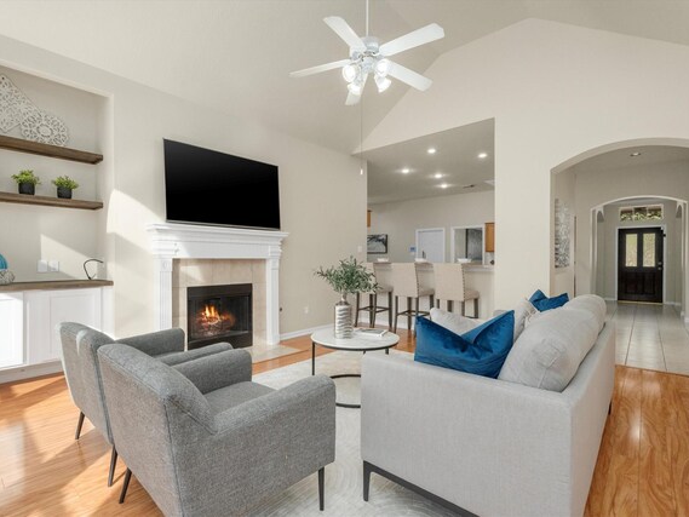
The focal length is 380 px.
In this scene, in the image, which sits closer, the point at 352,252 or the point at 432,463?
the point at 432,463

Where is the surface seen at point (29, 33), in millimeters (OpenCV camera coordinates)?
(-2707, -1935, 3100)

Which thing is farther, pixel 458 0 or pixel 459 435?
pixel 458 0

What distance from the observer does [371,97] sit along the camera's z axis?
5.25m

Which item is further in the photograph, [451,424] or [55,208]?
[55,208]

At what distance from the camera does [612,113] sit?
13.5ft

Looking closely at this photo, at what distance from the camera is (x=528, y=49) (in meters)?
4.56

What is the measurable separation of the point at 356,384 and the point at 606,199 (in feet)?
22.1

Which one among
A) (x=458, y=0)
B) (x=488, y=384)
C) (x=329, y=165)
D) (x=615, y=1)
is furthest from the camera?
(x=329, y=165)

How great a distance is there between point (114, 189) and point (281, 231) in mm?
2065

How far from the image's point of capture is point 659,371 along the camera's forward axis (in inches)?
160

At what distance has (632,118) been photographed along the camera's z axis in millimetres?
4009

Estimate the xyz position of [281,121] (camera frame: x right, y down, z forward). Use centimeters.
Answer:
(-87, -188, 512)

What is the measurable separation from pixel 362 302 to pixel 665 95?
4.58m

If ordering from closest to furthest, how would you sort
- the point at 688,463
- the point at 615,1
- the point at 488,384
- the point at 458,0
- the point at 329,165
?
the point at 488,384
the point at 688,463
the point at 615,1
the point at 458,0
the point at 329,165

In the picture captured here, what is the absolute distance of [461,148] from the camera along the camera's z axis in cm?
595

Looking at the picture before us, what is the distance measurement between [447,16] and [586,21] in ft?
4.69

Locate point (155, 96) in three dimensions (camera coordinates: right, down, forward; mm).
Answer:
(-2073, -1777, 4018)

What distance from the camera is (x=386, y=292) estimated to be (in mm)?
5996

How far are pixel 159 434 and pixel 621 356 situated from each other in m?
5.19

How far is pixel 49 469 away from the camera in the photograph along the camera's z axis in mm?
2056

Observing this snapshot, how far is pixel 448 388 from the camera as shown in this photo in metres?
1.55

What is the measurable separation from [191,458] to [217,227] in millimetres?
3501
